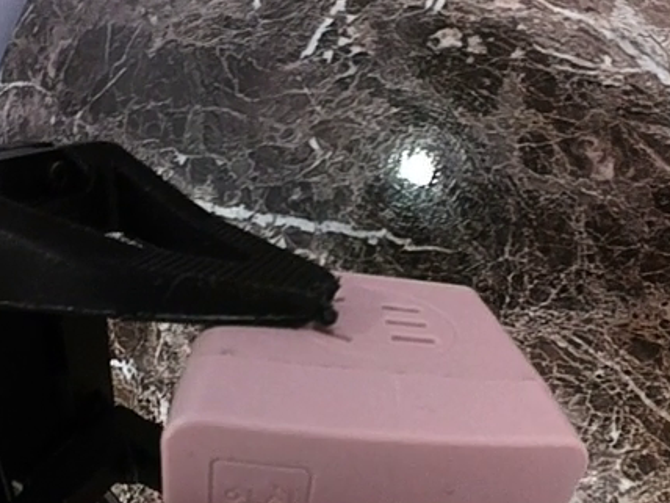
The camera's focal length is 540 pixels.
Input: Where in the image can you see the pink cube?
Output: column 371, row 480
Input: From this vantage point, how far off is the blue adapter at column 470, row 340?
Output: No blue adapter in view, so I can't say.
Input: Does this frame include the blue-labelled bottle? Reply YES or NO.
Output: NO
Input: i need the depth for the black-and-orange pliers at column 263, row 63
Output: The camera can't see the black-and-orange pliers from here.
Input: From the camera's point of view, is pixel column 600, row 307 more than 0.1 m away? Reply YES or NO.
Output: YES
